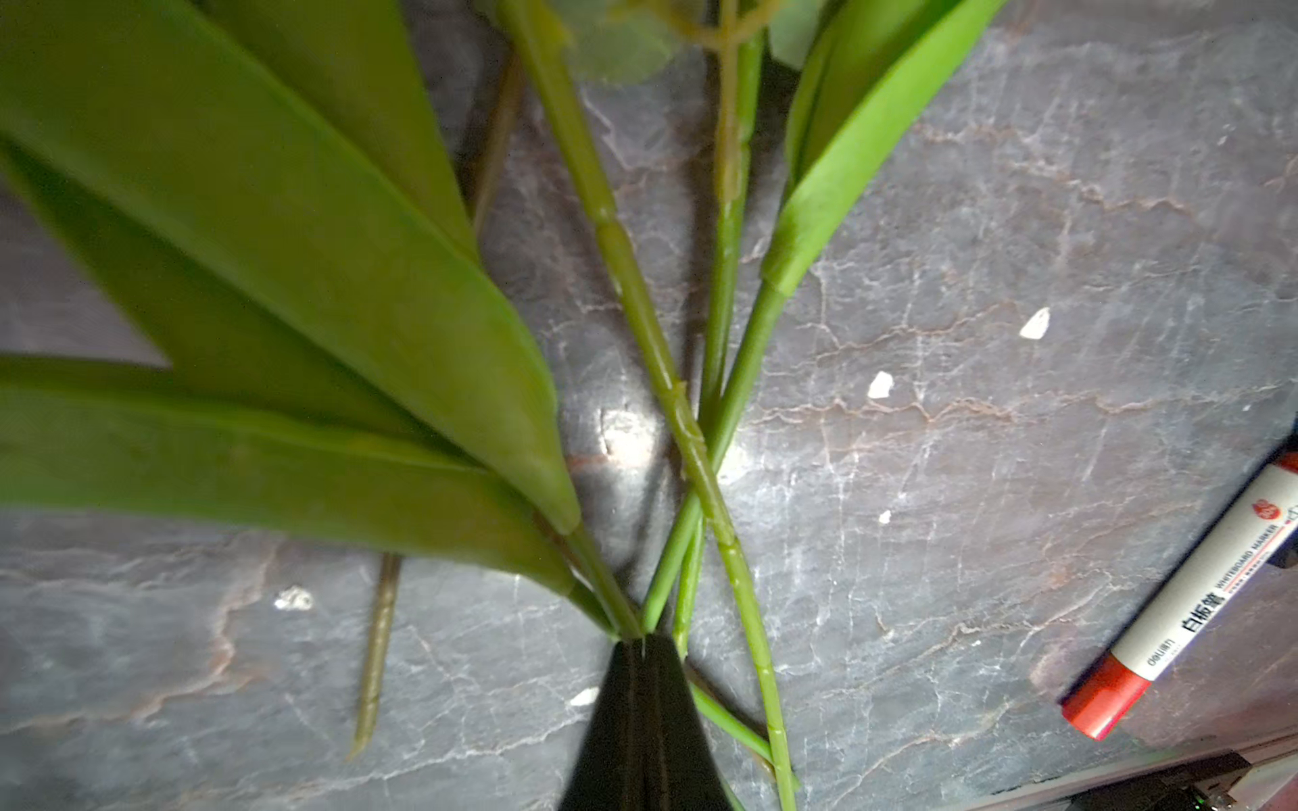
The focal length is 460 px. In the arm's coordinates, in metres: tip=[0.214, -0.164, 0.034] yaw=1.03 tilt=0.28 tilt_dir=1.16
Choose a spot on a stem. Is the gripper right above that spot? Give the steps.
Stem: pixel (389, 570)
Where the gripper would land: (617, 570)
Offset right in the image ≈ -0.051 m
Offset up in the image ≈ 0.013 m
Image right, in the arm's axes = (cos(yaw), sin(yaw)) = (cos(1.03), sin(1.03)) = (0.515, 0.857)
Image up, in the arm's axes = (-sin(yaw), cos(yaw)) = (-0.857, 0.515)
Move = offset right × image right + offset up × image up = -0.051 × (0.515, 0.857) + 0.013 × (-0.857, 0.515) = (-0.037, -0.037) m
Target = tip + move = (0.214, -0.164) + (-0.037, -0.037) = (0.177, -0.201) m
Length of the move = √((-0.037)² + (-0.037)²) = 0.052 m
Lined up (within 0.02 m)? 0.052 ≥ 0.02, so no
